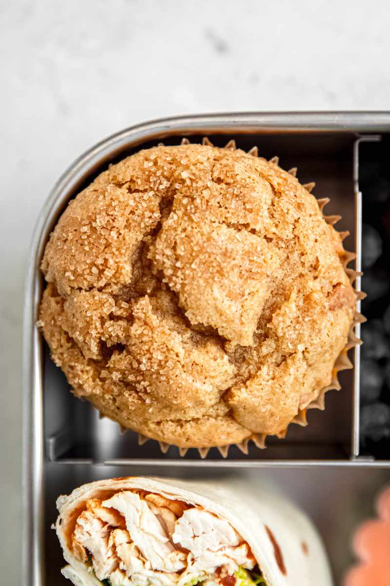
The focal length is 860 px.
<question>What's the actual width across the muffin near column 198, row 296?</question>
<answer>7.4 cm</answer>
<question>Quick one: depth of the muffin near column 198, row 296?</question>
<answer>19.1 cm</answer>
